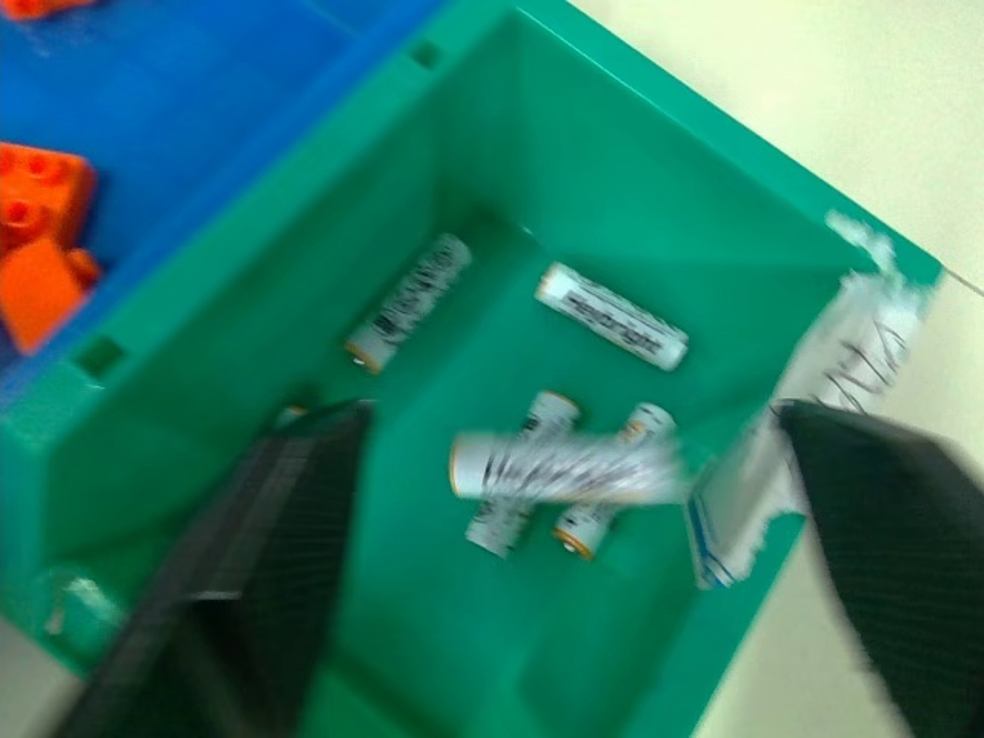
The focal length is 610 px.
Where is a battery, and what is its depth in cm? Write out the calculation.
Position in the image: (620, 322)
Edges: (543, 278), (681, 356)
Apparent span = √((681 - 543)² + (356 - 278)²) = 159 px
Actual span ≈ 5.2 cm
Distance from the camera = focal length × actual span / apparent span = 610 × 5.2 / 159 = 19.9 cm
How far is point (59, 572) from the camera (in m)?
0.117
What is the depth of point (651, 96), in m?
0.139
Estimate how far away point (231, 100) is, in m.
0.207
